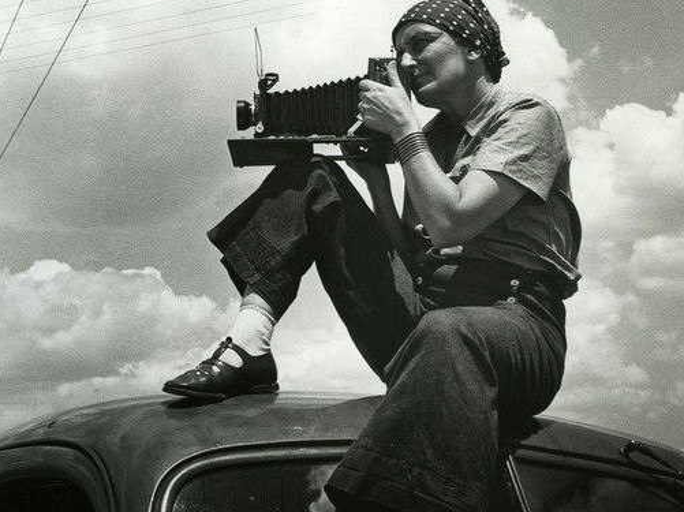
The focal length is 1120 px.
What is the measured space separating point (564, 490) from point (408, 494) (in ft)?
1.73

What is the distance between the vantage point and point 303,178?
2932 millimetres

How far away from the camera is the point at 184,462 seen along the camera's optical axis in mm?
2393

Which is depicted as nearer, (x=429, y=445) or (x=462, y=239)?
(x=429, y=445)

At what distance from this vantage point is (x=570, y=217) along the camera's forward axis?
10.2 ft

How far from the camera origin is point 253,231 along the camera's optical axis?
2925 millimetres

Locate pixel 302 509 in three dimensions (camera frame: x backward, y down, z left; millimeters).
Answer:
(-2399, 545, 85)

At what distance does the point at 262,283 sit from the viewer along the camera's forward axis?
289cm

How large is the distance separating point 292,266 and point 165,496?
0.78 m

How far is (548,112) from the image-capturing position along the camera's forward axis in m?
3.04

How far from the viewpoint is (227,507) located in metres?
2.36

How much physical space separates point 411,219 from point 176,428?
1.03m

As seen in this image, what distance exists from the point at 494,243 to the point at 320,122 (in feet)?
2.03

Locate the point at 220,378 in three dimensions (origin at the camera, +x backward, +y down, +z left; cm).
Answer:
(-274, 30, 30)

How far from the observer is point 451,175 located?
3.07 meters

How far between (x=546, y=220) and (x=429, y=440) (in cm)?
90

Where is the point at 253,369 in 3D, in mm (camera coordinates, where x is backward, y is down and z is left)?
(-2849, 288, 226)

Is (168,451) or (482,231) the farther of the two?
(482,231)

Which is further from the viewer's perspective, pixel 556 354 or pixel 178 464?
pixel 556 354

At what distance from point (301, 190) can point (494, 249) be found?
53 centimetres

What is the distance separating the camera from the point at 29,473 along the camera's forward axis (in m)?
2.69
